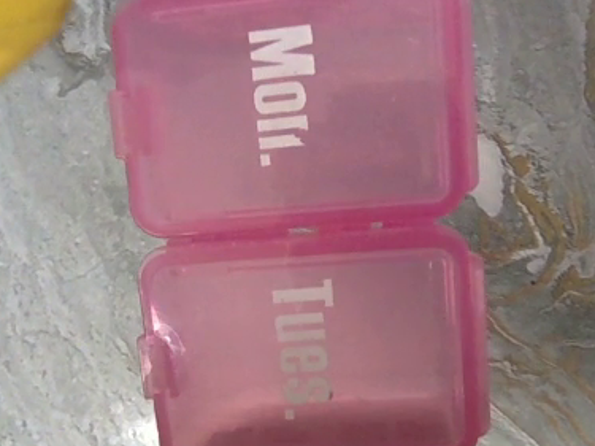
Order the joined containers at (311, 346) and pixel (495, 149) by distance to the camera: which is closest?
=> It's the joined containers at (311, 346).
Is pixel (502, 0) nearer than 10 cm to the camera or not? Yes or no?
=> no
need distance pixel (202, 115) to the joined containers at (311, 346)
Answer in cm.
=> It comes to 2.9 cm.
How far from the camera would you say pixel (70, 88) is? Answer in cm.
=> It's about 20.9 cm away.
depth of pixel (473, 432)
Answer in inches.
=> Maybe 2.7 in.
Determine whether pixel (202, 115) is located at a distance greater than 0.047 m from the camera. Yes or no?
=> yes
